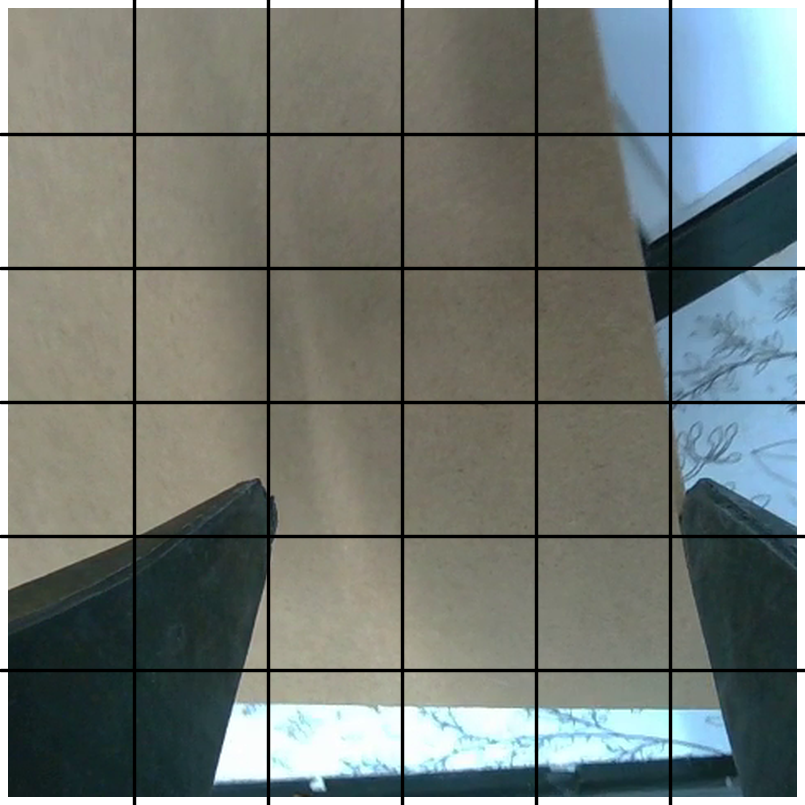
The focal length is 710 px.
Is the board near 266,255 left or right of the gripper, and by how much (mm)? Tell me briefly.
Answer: 52 millimetres to the left.
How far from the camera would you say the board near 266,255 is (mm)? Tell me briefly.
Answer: Depth: 180 millimetres.
